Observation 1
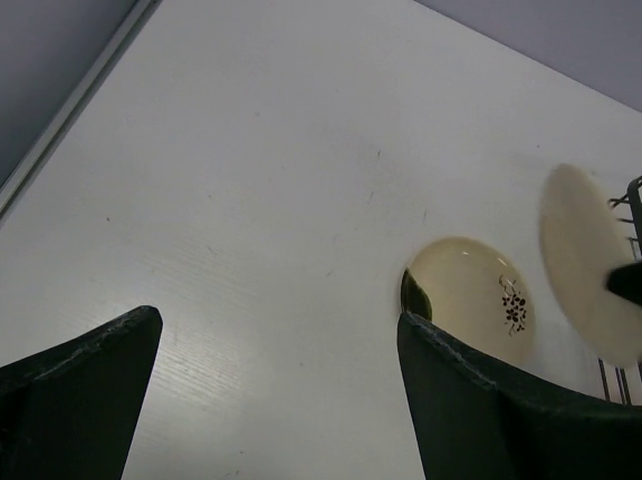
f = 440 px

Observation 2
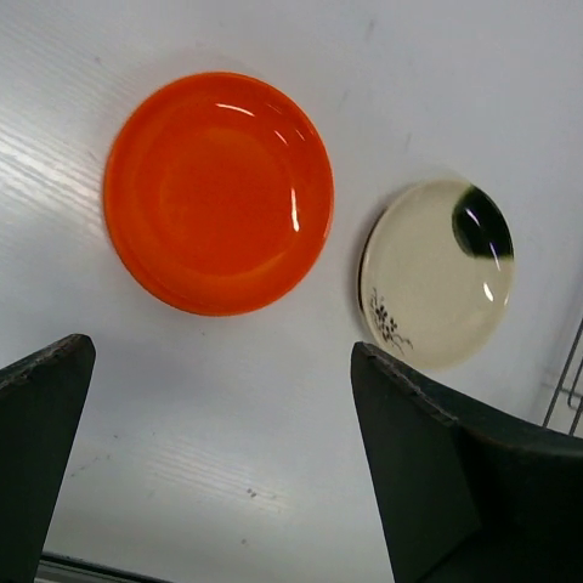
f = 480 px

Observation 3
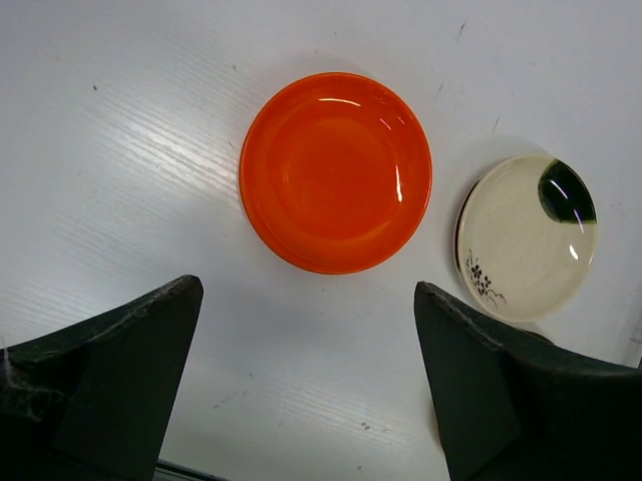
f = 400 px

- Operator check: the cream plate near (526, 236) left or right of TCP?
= right
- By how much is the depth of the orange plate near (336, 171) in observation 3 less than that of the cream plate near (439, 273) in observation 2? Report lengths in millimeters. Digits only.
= 77
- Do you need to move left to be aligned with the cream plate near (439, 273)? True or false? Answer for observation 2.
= False
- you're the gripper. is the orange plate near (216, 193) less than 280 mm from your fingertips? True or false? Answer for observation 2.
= True
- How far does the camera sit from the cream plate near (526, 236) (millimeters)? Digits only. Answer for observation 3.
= 367
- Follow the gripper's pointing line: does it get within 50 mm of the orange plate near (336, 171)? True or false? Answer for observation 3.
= False
